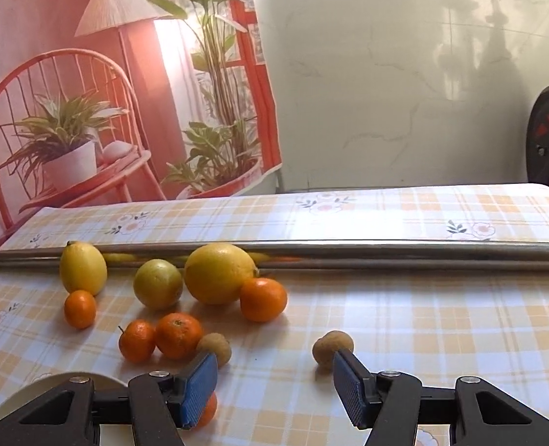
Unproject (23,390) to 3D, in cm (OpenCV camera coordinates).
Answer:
(-20.8, 12.9, 22.4)

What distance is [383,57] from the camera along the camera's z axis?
117.5 cm

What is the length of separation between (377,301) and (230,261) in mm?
127

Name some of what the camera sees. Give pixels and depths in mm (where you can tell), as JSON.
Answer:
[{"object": "checked table", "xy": [464, 321], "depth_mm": 253}, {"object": "large yellow citrus", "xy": [219, 273], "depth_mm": 297}, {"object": "lemon", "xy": [83, 268], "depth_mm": 339}, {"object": "long metal pole", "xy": [390, 255], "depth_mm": 308}, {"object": "small brown fruit", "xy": [330, 349]}]

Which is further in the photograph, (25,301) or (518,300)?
(25,301)

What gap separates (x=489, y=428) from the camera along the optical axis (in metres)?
0.056

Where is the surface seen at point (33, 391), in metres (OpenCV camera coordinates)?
(-0.199, 0.130, 0.227)

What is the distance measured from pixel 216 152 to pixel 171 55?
1.085ft

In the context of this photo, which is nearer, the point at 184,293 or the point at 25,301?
the point at 184,293

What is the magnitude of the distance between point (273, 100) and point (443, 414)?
4.021ft

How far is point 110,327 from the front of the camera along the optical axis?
31.8 centimetres

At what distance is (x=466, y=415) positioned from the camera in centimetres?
6.3

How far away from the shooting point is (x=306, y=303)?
0.304 metres

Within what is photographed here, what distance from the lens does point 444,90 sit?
118.4 cm

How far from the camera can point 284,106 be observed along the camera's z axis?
1.328m

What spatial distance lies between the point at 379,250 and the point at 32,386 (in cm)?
32.0

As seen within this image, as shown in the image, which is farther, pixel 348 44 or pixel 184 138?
pixel 348 44

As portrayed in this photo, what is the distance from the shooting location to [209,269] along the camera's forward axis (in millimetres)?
298
